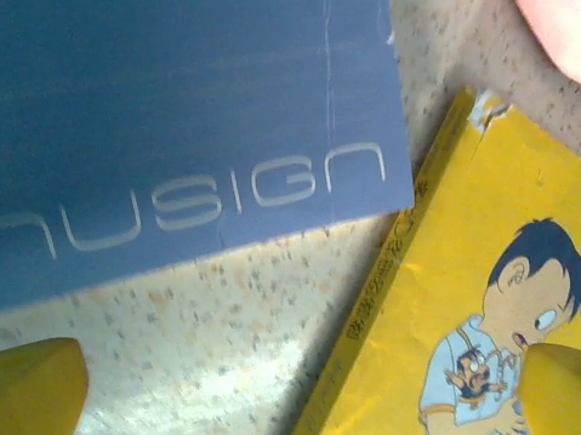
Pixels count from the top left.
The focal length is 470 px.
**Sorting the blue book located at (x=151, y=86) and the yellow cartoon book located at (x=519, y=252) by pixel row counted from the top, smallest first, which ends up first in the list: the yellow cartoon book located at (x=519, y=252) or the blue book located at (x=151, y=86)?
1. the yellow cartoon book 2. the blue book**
2

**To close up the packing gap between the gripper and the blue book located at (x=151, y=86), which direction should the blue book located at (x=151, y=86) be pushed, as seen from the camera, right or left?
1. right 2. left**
1

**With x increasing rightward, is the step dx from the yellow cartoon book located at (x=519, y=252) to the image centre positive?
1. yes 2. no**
2

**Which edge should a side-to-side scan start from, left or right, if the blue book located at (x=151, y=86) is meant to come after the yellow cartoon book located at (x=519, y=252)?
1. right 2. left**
1

